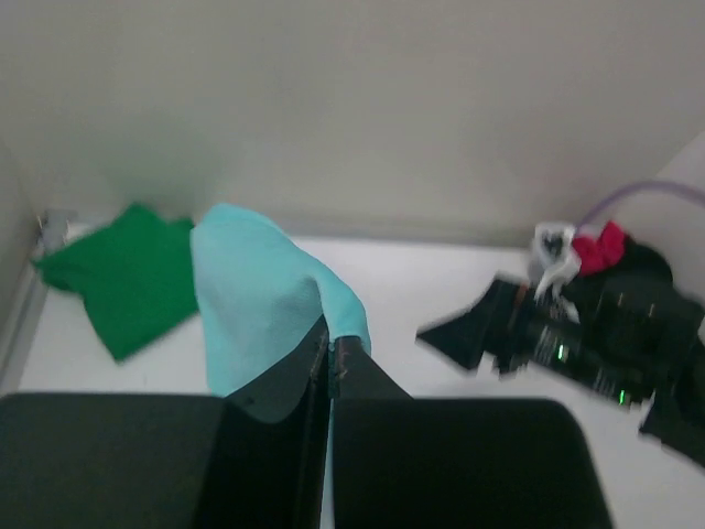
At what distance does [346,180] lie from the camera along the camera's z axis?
80.8cm

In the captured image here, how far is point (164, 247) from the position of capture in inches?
27.23

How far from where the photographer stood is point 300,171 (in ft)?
2.534

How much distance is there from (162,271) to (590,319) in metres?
0.587

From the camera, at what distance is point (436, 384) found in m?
0.710

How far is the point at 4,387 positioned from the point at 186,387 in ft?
0.733

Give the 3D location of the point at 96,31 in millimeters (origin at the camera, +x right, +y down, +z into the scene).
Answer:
(-317, -293, 529)

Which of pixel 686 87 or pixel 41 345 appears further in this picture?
pixel 686 87

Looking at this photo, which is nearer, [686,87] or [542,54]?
[542,54]

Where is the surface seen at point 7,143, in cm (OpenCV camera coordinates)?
(-51.6, -18.6, 64.0)

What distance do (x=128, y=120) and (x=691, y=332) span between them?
0.718 m

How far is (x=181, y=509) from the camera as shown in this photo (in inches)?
1.14

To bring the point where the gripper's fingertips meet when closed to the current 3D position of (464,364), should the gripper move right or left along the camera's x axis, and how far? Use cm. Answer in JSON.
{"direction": "right", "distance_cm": 11.4}

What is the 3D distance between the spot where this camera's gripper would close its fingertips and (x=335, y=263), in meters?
0.651

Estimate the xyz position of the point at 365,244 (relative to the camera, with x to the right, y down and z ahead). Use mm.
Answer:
(25, -48, 847)

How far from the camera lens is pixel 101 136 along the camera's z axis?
0.653 meters

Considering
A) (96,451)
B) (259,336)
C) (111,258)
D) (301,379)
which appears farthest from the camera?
(111,258)

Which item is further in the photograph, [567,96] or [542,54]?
[567,96]

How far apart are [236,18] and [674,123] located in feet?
2.617

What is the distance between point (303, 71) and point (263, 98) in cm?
7.3

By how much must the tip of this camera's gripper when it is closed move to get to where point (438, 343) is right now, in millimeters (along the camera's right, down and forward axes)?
(93, 58, 286)

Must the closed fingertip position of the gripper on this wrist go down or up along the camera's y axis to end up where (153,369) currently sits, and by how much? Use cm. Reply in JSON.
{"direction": "down", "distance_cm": 12.7}

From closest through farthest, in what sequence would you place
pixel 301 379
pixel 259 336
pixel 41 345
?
pixel 301 379
pixel 259 336
pixel 41 345

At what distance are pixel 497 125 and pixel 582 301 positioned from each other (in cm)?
45.8

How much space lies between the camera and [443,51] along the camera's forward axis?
24.21 inches

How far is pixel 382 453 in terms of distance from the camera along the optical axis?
0.031 meters

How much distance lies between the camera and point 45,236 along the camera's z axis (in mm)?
693
